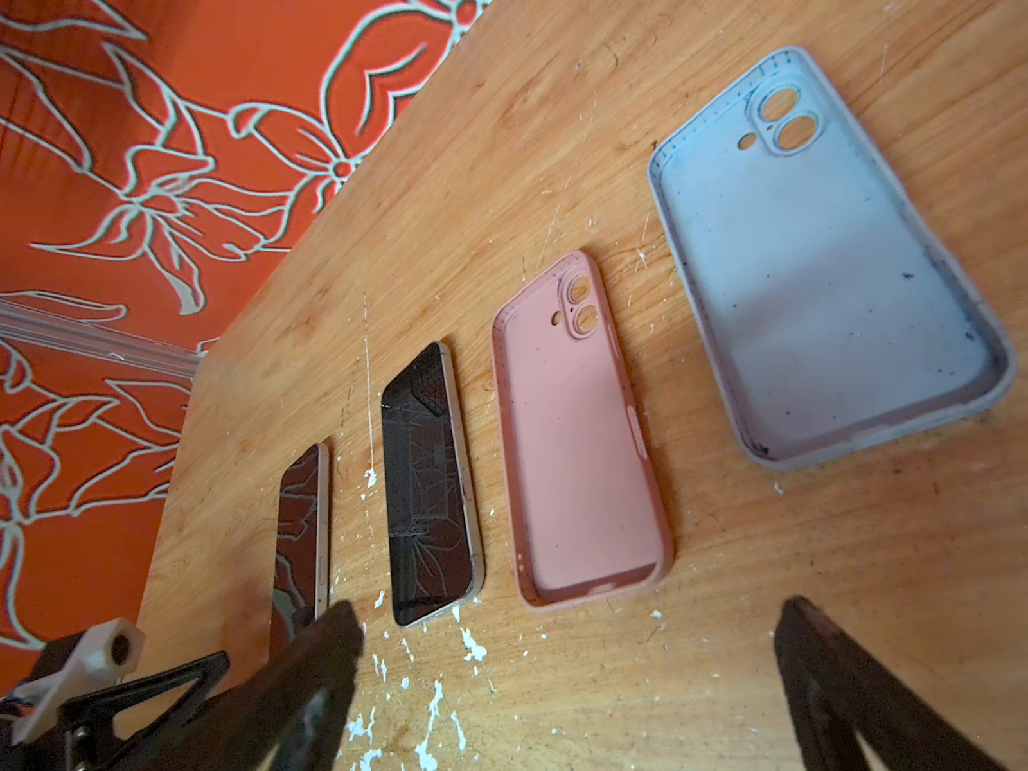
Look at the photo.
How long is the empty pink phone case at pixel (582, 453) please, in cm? 15.2 cm.
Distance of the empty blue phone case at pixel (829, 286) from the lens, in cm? 14.7 cm.
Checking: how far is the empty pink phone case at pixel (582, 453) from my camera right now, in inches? 7.7 in.
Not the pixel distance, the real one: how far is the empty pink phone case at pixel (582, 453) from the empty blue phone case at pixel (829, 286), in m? 0.114 m.
